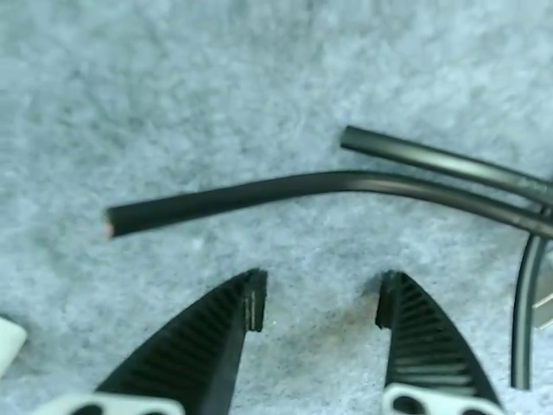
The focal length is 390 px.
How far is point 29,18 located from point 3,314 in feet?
0.439

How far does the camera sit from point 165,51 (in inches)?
5.06

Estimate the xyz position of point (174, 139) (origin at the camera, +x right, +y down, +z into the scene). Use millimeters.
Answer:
(-41, -25, 144)

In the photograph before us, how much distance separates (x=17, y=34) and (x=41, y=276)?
10.0 cm

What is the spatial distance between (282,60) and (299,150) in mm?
33

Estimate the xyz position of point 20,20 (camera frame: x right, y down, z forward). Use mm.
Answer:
(-84, -59, 122)

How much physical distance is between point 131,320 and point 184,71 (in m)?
0.120

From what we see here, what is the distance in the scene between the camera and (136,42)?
0.415 ft

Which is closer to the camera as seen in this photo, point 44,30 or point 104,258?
point 44,30

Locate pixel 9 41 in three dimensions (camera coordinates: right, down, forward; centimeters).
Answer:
(-8.9, -5.4, 12.5)

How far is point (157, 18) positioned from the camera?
0.124 m

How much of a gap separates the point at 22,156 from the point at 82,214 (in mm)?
30

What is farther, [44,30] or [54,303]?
[54,303]

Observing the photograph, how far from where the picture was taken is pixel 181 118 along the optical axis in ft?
0.459

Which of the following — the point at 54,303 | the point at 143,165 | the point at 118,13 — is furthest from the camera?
the point at 54,303

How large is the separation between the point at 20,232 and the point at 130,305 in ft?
0.181

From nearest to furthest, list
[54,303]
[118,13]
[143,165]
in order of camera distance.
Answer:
1. [118,13]
2. [143,165]
3. [54,303]

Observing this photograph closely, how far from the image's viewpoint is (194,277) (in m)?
0.173

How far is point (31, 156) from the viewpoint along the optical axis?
14.4cm

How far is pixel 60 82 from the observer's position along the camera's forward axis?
0.132m

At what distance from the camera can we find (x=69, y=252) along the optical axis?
6.53 inches

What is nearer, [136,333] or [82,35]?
[82,35]

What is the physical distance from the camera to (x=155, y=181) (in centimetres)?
15.1
